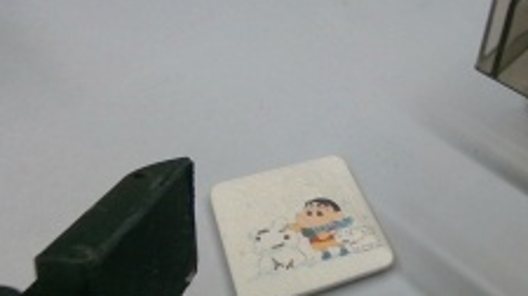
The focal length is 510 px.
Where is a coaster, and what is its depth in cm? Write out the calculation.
Pixel: (301, 231)
Edges: (226, 250), (368, 210)
Apparent size = sqrt((368 - 226)^2 + (250 - 210)^2) = 148 px
Physical size ≈ 5.7 cm
Distance from the camera = focal length * physical size / apparent size = 510 * 5.7 / 148 = 19.6 cm
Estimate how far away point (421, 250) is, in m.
0.195
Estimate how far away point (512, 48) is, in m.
0.152
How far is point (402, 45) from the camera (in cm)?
28.6
